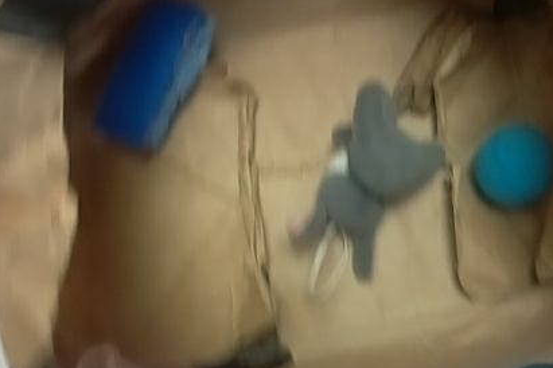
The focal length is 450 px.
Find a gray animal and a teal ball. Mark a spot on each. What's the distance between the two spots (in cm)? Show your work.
Gray animal: at (370, 179), depth ≈ 20.4 cm
Teal ball: at (514, 164), depth ≈ 21.5 cm
Difference in the image plane ≈ 7.3 cm
Depth difference = 21.5 − 20.4 = 1.1 cm
Distance = √(difference in the image plane² + depth difference²) = √(7.3² + 1.1²) = 7.4 cm
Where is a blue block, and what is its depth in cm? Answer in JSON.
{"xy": [154, 71], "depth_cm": 20.1}
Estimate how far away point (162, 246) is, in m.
0.23
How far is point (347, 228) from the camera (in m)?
0.22
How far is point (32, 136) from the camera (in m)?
0.14
